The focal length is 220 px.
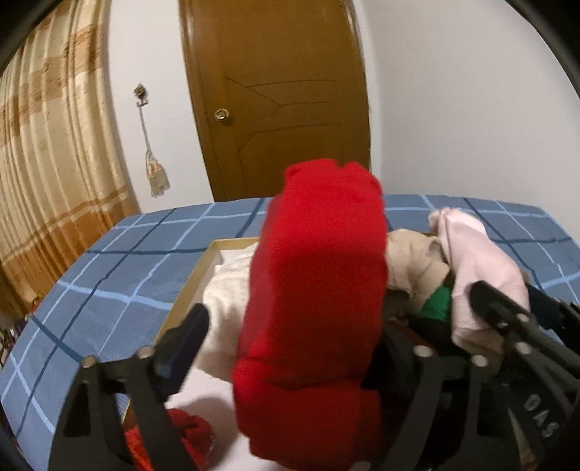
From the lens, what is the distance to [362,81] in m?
0.843

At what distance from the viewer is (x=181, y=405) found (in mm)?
119

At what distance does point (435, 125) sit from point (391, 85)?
33.3 centimetres

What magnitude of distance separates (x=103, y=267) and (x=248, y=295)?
321 mm

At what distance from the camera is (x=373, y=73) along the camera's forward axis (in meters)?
0.815

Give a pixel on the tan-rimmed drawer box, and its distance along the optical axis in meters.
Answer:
(189, 286), 0.190 meters

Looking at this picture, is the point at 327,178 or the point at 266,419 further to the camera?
the point at 327,178

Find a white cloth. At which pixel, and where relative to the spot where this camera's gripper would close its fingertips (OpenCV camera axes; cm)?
(228, 290), offset (-3.7, -0.7, 1.2)

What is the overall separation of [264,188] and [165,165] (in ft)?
1.693

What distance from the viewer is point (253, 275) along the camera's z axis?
4.95 inches

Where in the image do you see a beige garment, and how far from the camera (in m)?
(413,261), 0.123 m

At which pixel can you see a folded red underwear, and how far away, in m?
(319, 272), 0.082 m

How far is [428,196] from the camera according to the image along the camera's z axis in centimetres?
34.1

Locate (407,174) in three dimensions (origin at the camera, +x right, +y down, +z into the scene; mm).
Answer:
(591, -349, 897)

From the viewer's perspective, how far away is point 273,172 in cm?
104.3

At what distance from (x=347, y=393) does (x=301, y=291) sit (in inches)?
1.66

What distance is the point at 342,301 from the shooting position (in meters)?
0.077

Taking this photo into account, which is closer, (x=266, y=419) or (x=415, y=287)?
(x=266, y=419)

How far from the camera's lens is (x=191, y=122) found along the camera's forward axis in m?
0.831

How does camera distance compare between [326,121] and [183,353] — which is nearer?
[183,353]

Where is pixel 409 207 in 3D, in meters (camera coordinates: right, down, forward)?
(0.206, -0.066, 0.317)
